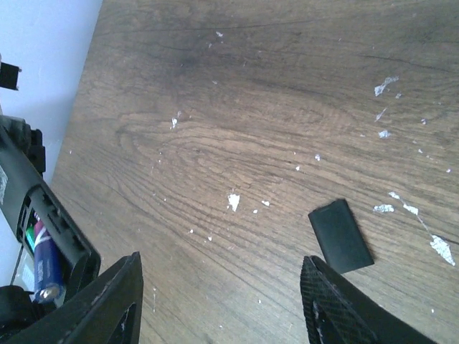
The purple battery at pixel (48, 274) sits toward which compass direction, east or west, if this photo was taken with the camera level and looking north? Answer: West.
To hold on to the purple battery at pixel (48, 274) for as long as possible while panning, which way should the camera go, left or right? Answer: Left.
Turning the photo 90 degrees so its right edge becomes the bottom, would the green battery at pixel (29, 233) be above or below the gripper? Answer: Above.
